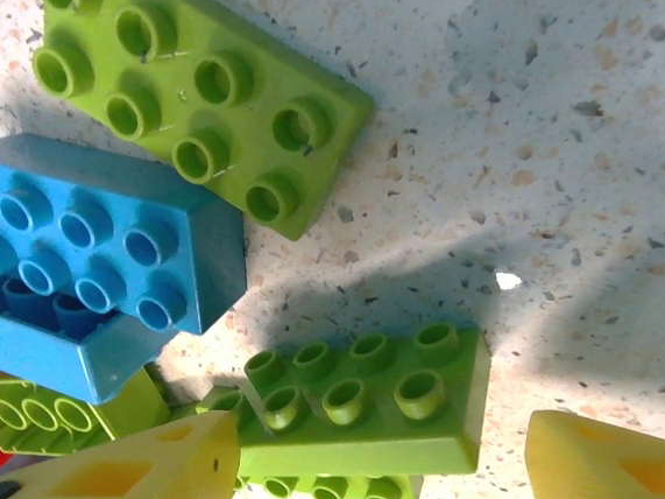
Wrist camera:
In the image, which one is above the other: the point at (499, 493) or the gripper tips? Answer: The gripper tips appear above the point at (499, 493) in the image.
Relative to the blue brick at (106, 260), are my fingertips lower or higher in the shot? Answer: The fingertips are lower in the shot.
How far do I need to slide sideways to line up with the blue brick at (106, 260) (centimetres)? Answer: I'd say 6.1 cm to the left.
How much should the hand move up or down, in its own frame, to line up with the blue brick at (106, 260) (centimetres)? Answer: You'd move 2.8 cm up.
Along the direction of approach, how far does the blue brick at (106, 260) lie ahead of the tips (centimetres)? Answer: Looks like 2.2 cm.
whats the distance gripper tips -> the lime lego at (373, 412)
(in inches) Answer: It's 0.2 in.
